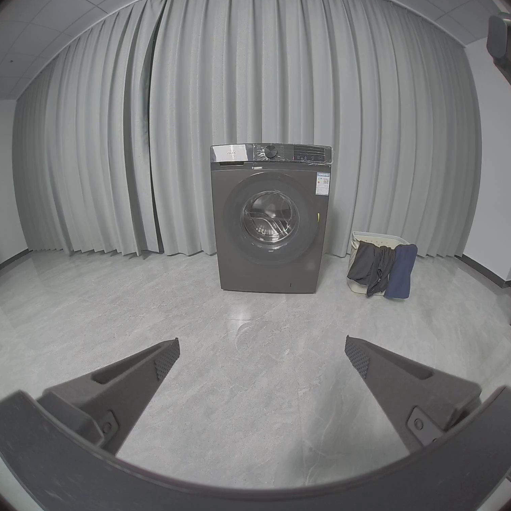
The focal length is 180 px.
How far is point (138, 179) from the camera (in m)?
1.284
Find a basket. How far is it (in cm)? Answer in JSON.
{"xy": [377, 239], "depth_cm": 109.6}
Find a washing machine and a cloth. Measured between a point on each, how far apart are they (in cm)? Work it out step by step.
Washing machine: at (269, 188), depth ~ 82.4 cm
Cloth: at (397, 288), depth ~ 86.2 cm
Difference across the image ~ 93.0 cm
Depth difference = 86.2 - 82.4 = 3.8 cm
Straight-line distance = sqrt(difference across the image**2 + depth difference**2) = sqrt(93.0**2 + 3.8**2) = 93.1 cm
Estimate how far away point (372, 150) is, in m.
1.148
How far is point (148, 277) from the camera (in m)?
1.221
